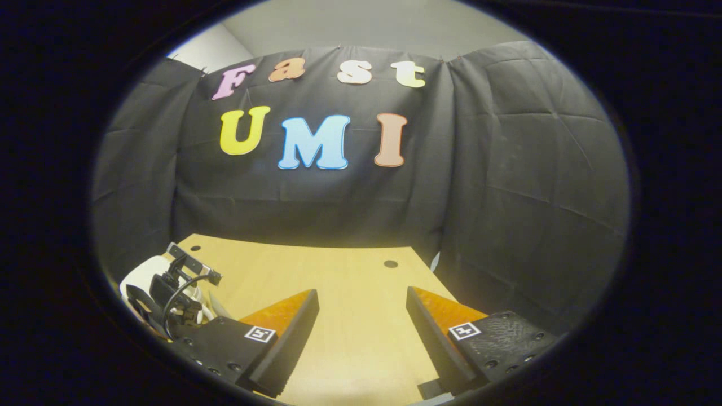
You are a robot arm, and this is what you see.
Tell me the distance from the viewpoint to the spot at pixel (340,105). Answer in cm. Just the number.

84.2

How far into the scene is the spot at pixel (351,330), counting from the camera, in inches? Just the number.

12.2

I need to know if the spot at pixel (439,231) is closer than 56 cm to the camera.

No

